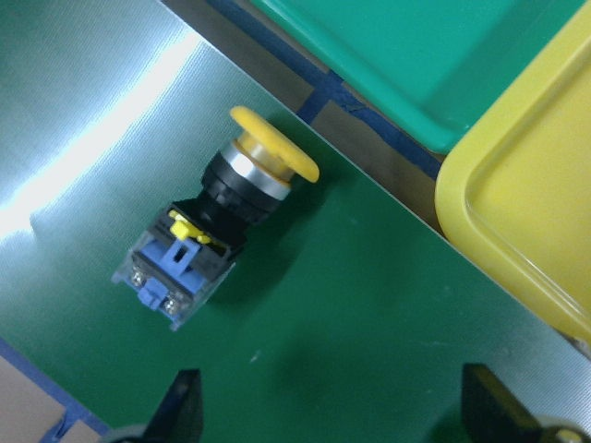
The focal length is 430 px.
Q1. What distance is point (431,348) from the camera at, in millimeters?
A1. 172

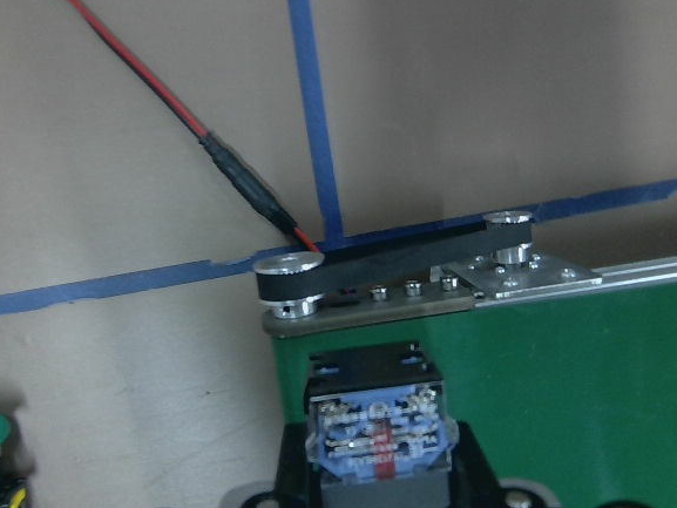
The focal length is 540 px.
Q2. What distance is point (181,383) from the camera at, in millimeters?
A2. 279

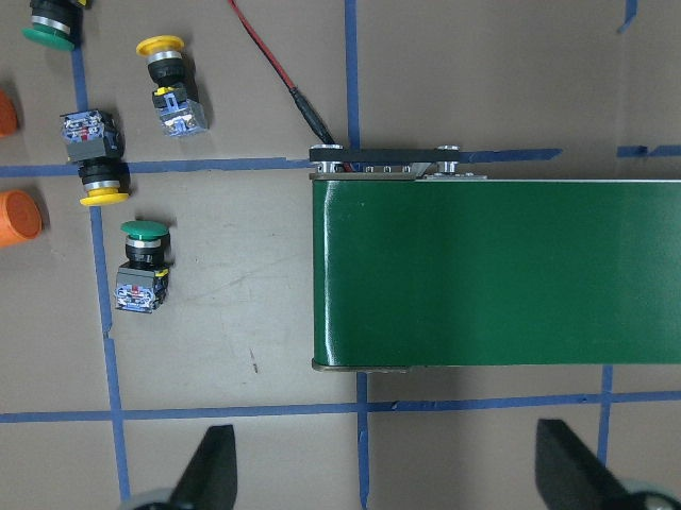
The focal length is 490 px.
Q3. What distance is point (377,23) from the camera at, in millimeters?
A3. 427

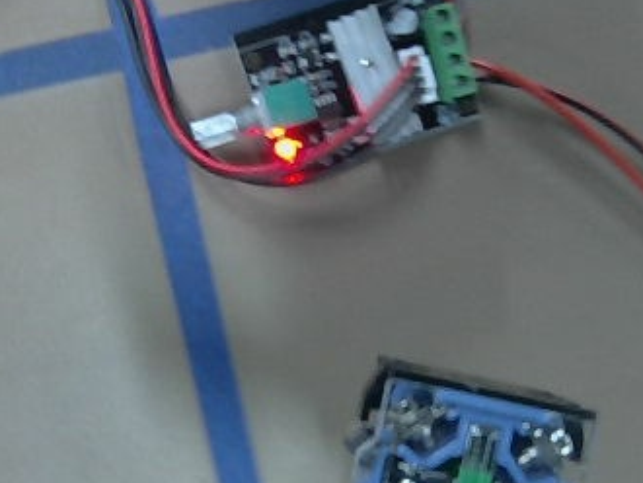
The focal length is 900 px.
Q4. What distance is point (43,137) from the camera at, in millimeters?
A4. 214

